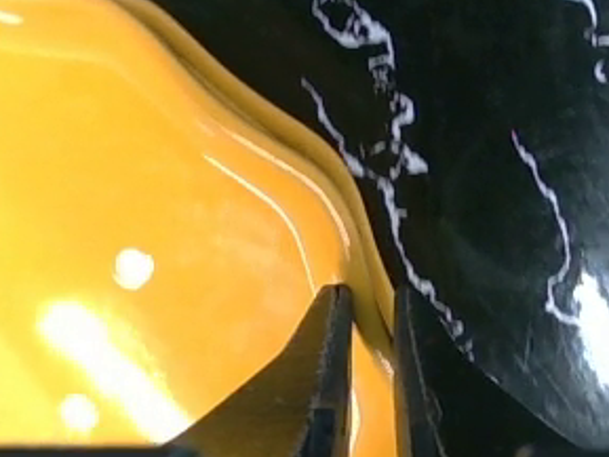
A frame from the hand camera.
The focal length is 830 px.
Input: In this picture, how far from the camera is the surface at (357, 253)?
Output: Looks like 6.2 inches.
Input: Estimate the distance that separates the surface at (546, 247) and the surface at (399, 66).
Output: Around 2.1 inches.
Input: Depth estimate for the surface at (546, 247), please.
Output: It's roughly 7.3 inches from the lens.
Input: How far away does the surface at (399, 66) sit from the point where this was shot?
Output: Maybe 7.1 inches.
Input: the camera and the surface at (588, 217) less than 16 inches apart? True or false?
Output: true
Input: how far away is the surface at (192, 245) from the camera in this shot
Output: 7.0 inches from the camera.
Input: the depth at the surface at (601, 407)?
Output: About 7.6 inches from the camera.
